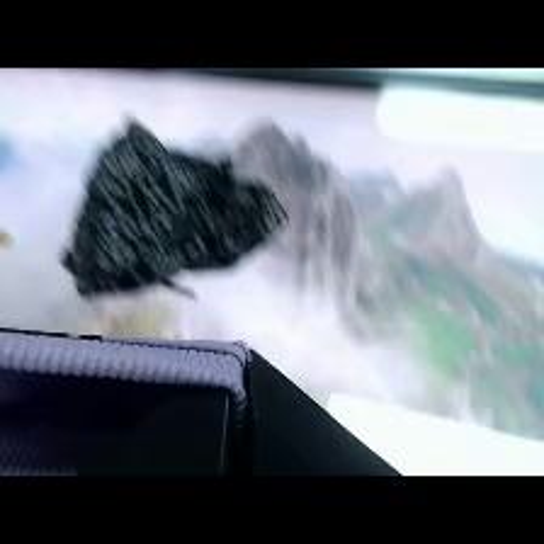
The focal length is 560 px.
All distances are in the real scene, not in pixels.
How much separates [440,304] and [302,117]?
0.41 metres

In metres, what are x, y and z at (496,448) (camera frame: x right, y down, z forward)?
(0.301, 0.169, 0.646)

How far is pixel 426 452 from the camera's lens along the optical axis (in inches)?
25.66

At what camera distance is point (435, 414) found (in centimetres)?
67.6

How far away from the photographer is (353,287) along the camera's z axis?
2.544 ft

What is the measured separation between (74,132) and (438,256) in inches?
25.48

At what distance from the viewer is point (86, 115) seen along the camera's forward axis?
0.99m

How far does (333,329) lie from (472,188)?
0.31 metres

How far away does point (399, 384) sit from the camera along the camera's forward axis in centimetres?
70.1

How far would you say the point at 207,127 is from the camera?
95.0cm

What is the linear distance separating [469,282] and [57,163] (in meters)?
0.69

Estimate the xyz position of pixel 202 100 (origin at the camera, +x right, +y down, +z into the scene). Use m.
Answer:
(-0.059, -0.355, 0.983)

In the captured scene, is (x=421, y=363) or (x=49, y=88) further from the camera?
(x=49, y=88)

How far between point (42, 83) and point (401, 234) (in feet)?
2.33

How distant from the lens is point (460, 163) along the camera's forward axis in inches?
33.75

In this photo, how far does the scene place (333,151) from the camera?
900 millimetres

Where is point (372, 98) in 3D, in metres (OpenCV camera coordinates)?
(0.231, -0.345, 0.945)

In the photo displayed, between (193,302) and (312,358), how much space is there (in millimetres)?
192

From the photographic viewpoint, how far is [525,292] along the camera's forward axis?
73.5 centimetres

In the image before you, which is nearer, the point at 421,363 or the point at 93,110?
the point at 421,363
